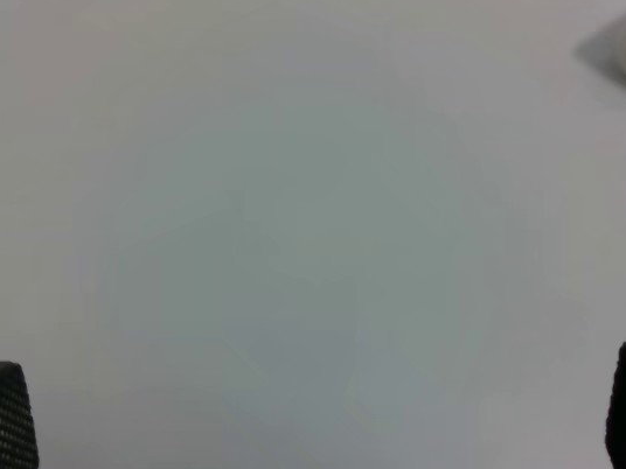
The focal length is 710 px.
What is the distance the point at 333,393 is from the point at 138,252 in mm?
140

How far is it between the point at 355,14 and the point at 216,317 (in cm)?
26.5

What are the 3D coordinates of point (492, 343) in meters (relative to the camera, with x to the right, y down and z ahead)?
(0.098, 0.060, 0.394)

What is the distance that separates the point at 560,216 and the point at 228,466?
247 mm

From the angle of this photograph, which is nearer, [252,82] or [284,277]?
[284,277]

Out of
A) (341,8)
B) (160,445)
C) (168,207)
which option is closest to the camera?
(160,445)

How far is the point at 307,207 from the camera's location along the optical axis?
0.437 metres

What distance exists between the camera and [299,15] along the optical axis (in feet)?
1.735

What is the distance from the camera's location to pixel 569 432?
36.9cm

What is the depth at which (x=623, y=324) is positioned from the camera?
0.403m

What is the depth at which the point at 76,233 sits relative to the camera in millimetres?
419

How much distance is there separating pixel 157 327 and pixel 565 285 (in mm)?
234

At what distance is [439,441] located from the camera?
36.3cm

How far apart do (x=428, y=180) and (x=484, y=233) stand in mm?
50

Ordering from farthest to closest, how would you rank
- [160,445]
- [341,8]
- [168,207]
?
[341,8] → [168,207] → [160,445]

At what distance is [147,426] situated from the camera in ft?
1.181

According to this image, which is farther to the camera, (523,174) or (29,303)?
(523,174)

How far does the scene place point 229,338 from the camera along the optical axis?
38.8 centimetres

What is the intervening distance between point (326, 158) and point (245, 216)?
0.224ft

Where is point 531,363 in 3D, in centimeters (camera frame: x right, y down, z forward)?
(11.8, 7.0, 38.8)

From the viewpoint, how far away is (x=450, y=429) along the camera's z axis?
366 millimetres

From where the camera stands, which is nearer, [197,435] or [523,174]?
[197,435]

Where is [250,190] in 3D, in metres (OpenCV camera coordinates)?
(-0.039, -0.027, 0.441)
